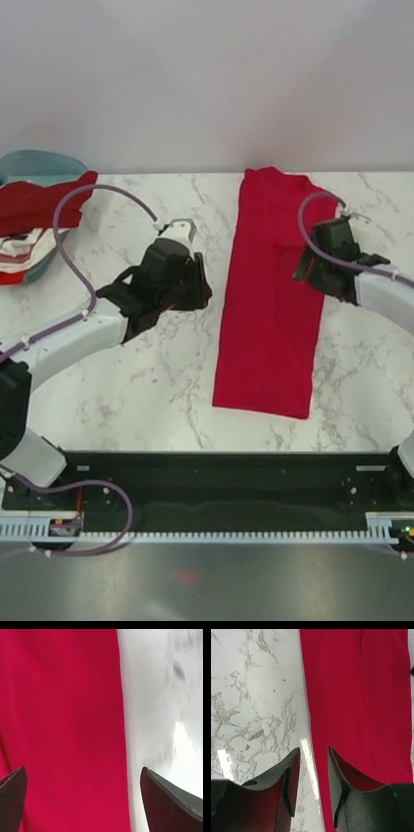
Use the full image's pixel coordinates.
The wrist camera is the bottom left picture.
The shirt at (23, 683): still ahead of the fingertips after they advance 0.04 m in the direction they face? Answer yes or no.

Yes.

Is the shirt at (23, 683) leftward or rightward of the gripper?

Left, I think.

